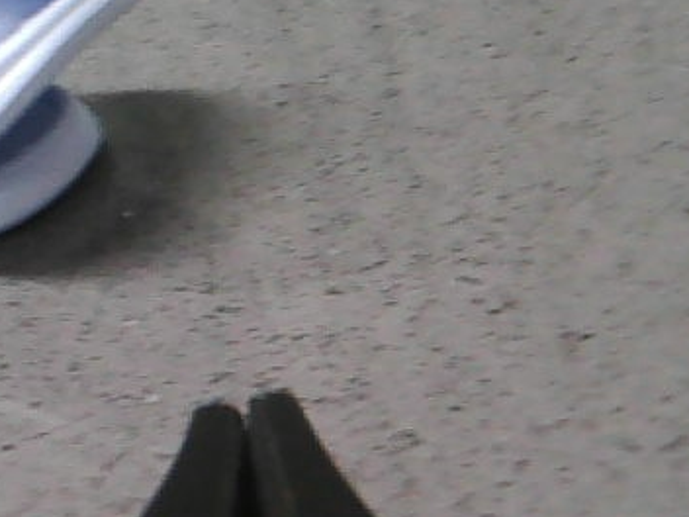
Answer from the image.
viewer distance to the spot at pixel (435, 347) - 24.1 cm
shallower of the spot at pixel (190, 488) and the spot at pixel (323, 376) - the spot at pixel (190, 488)
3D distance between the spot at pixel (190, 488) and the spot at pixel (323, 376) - 15.1 cm
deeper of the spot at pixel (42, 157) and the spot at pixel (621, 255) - the spot at pixel (42, 157)
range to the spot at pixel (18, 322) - 28.6 cm
